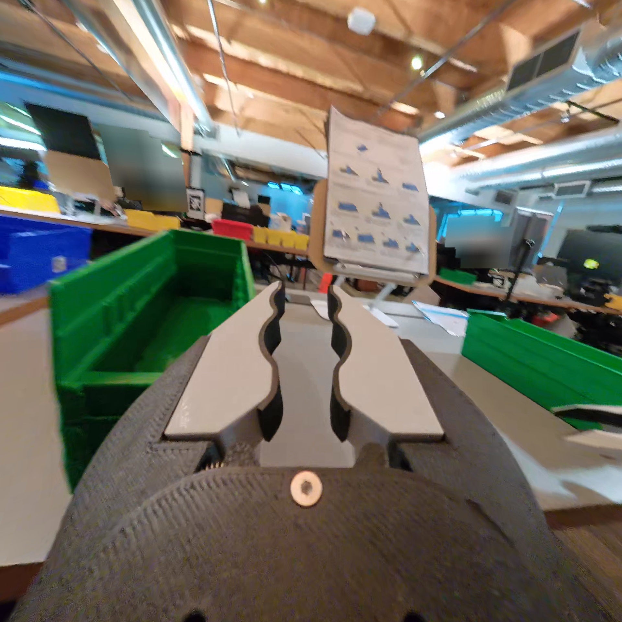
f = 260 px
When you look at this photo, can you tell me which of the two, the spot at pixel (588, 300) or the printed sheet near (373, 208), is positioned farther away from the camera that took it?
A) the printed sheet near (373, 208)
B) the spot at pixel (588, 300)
B)
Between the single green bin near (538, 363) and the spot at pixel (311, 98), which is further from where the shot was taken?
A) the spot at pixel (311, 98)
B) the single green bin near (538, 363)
A)
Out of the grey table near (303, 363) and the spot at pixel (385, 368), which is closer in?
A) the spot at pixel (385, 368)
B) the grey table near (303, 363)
A)
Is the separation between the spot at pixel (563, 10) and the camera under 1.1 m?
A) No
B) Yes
A)
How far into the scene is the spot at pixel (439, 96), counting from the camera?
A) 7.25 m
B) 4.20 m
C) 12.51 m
B)
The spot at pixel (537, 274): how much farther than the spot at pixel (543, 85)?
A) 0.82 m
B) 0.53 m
A)
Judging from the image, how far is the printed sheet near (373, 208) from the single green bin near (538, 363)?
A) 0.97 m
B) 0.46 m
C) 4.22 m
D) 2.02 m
B)
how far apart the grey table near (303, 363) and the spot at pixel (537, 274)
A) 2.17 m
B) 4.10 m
B)
